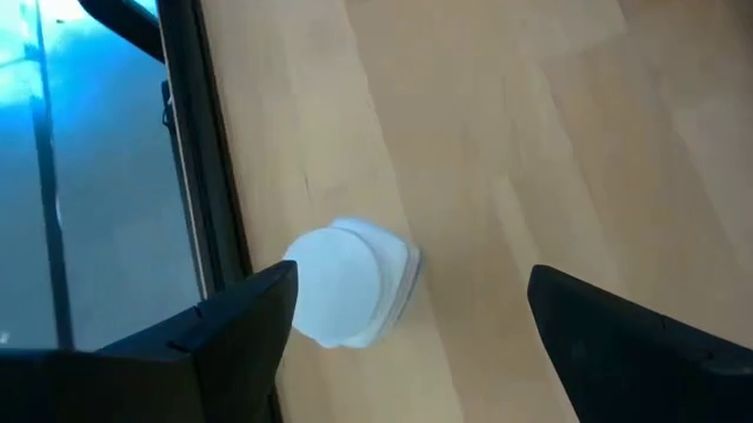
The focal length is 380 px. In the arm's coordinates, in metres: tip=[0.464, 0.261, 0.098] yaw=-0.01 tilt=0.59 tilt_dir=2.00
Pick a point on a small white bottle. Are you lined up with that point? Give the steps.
Small white bottle: at (350, 286)
Going straight down, the gripper lands at: (450, 283)
Offset right in the image ~ -0.025 m
Offset up in the image ~ -0.001 m
Image right, in the arm's axes = (cos(yaw), sin(yaw)) = (cos(-0.01), sin(-0.01)) = (1.000, -0.010)
Image up, in the arm's axes = (-sin(yaw), cos(yaw)) = (0.010, 1.000)
Move = offset right * image right + offset up * image up = -0.025 * (1.000, -0.010) + (-0.001) * (0.010, 1.000) = (-0.025, -0.001) m
New position = tip + move = (0.464, 0.261) + (-0.025, -0.001) = (0.439, 0.260) m
Distance to move = sqrt((-0.025)**2 + (-0.001)**2) = 0.025 m
Lined up (within 0.02 m)? 0.025 >= 0.02, so no
